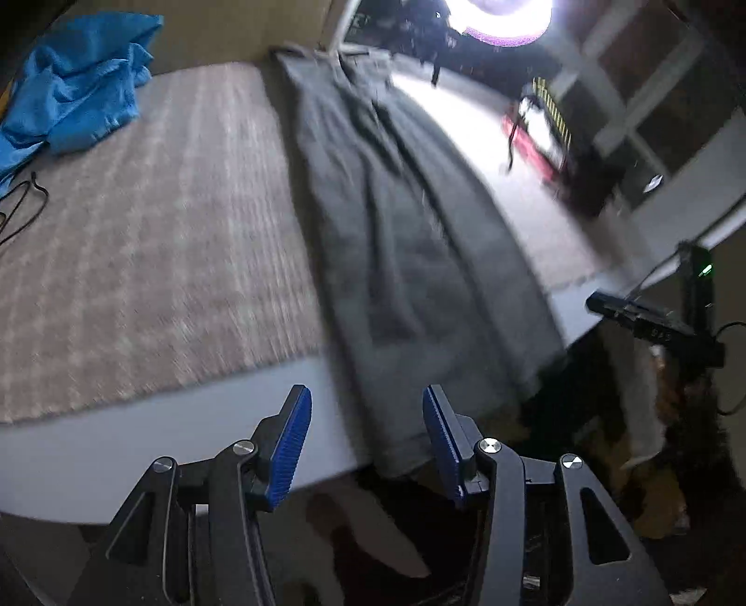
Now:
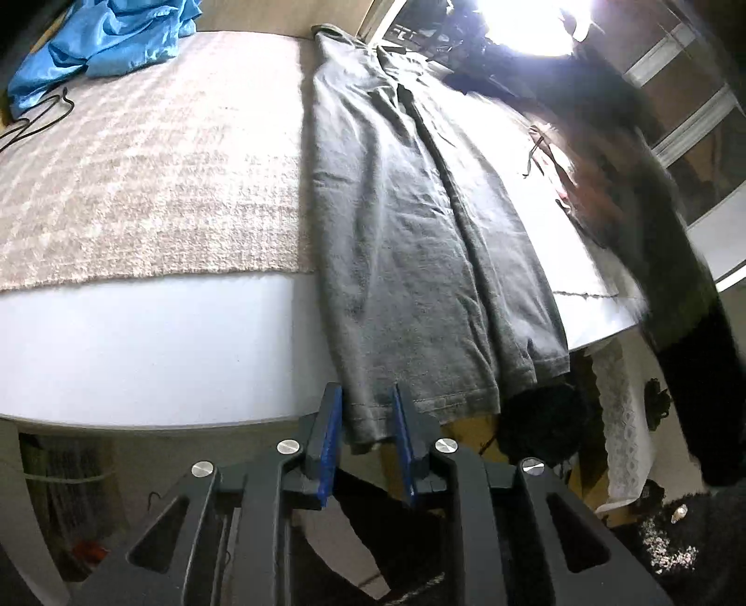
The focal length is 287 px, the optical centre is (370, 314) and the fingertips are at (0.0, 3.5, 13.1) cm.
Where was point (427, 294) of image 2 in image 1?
[440, 336]
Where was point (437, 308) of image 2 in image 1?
[449, 346]
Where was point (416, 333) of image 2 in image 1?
[435, 371]
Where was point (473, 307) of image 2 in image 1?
[479, 336]
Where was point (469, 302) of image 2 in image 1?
[476, 332]
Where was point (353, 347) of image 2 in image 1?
[379, 396]
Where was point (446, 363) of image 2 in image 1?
[464, 389]
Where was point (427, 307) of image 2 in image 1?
[441, 348]
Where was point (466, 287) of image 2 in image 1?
[472, 317]
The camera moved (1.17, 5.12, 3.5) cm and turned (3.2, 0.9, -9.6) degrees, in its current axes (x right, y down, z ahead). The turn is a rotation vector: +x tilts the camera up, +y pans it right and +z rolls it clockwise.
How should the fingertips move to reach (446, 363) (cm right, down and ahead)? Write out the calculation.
In image 1: (464, 389)
Lens distortion: too large to triangulate
Depth ≈ 16.2 cm
Right of the camera ≈ 4.4 cm
Down from the camera ≈ 2.9 cm
From the fingertips = (right, down, depth) − fingertips = (4.4, 2.9, 16.2) − (0.0, 3.5, 13.1) = (4.4, -0.6, 3.1) cm
Would the fingertips close on that exact spot? no
